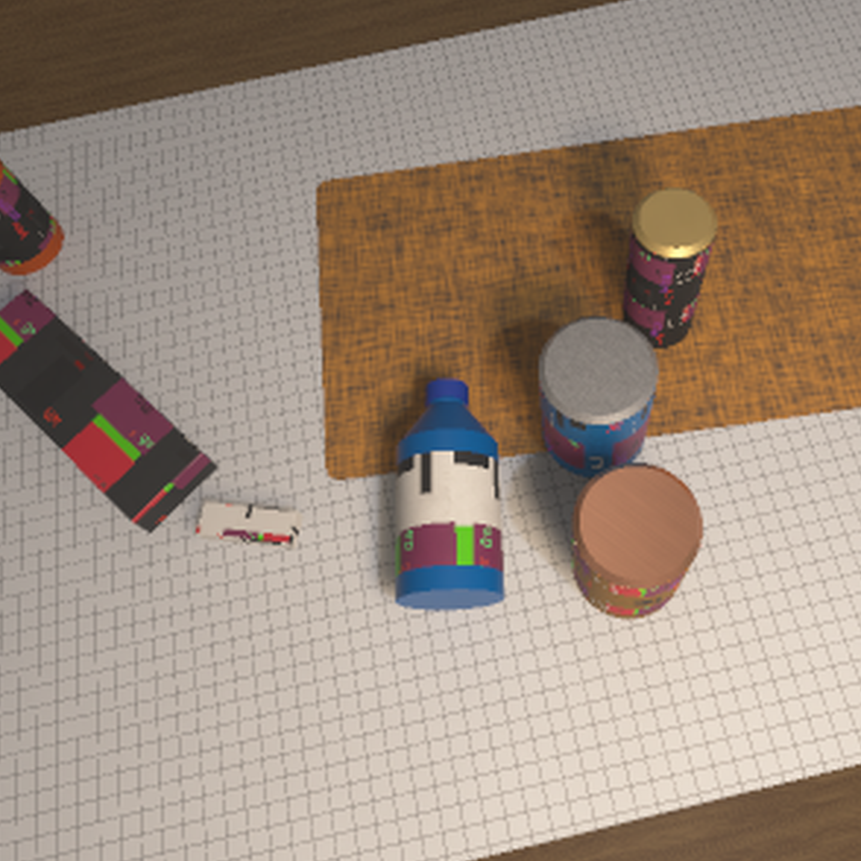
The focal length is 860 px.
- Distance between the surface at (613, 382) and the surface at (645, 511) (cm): 8
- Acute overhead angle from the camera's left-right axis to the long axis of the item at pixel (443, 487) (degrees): 89
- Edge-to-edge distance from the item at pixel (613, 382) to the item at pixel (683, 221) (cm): 4
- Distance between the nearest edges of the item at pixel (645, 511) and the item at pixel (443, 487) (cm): 4
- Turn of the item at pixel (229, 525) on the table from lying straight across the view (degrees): 9
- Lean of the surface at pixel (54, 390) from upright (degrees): 90
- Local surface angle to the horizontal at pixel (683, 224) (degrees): 0
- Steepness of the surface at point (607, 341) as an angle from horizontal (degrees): 0
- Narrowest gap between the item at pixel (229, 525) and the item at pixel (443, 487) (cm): 8
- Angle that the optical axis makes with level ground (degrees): 67
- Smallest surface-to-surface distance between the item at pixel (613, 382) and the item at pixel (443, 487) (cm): 3
